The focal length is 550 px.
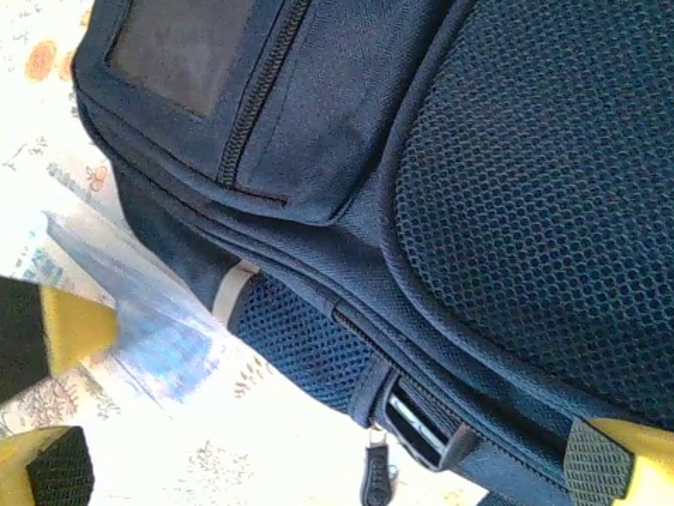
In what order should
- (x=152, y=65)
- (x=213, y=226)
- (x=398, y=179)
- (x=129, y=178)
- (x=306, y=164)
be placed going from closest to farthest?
(x=398, y=179) < (x=306, y=164) < (x=213, y=226) < (x=152, y=65) < (x=129, y=178)

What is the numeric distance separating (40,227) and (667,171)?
376mm

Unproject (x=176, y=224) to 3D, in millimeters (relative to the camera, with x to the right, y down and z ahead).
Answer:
(-74, -13, 252)

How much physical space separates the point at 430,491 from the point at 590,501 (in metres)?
0.148

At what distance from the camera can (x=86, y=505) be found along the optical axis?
0.306 ft

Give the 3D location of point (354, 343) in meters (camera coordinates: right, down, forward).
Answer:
(0.006, 0.033, 0.207)

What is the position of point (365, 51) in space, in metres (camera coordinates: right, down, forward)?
(0.008, -0.056, 0.152)

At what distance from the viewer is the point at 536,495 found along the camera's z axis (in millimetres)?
169

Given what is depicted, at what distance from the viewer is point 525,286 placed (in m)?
0.113

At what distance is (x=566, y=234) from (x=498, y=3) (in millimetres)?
58

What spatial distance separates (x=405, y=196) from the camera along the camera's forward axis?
127 millimetres

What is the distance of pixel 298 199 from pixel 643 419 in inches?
4.04

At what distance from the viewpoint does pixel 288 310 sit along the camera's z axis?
226mm

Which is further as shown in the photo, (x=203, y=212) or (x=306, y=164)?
(x=203, y=212)

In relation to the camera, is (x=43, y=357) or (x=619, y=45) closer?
(x=619, y=45)

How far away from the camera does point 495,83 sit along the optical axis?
0.408 feet

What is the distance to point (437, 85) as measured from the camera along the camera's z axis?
0.428ft

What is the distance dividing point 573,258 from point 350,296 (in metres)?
0.068

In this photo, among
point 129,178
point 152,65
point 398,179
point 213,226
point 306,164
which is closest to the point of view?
point 398,179

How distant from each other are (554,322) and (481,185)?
3.2 centimetres

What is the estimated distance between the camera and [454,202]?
122 millimetres

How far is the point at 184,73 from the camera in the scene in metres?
0.212
